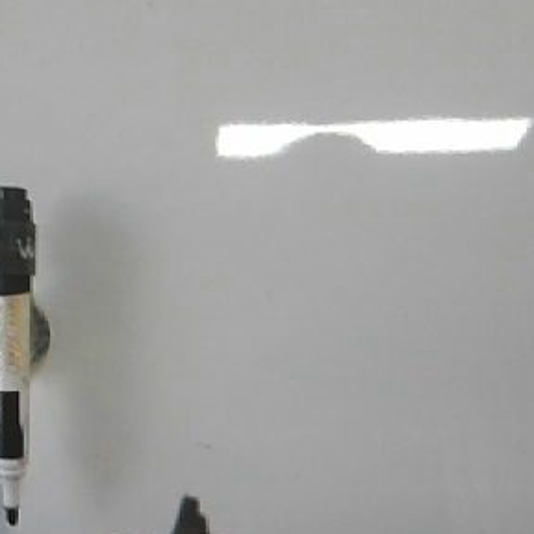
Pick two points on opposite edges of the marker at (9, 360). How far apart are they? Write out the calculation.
Real span ≈ 13.7 cm
Edges: (9, 188), (9, 521)
Apparent span = 521 − 188 = 333 px
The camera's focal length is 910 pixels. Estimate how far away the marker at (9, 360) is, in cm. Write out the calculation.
Distance = focal length × real span / apparent span = 910 × 13.7 / 333 = 37.4 cm
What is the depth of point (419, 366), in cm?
39.5
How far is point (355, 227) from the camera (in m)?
0.385
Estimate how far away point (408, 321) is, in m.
0.392
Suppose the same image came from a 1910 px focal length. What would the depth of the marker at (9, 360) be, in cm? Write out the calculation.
Distance = focal length × real span / apparent span = 1910 × 13.7 / 333 = 78.6 cm
